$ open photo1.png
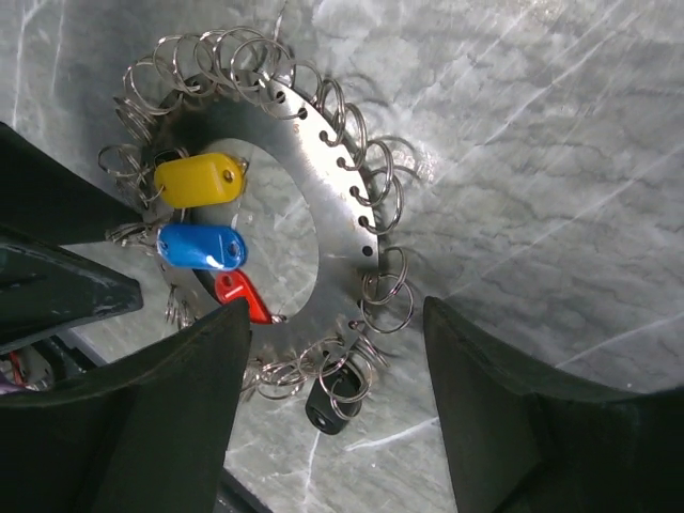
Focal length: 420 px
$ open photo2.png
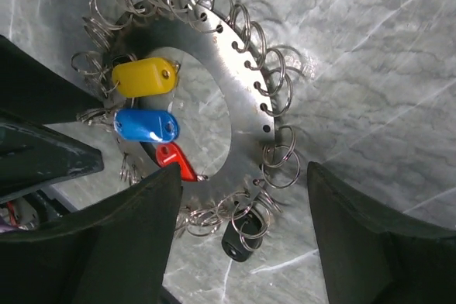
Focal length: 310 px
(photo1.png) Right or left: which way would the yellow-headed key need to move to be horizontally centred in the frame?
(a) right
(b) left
a
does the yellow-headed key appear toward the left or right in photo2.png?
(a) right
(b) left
b
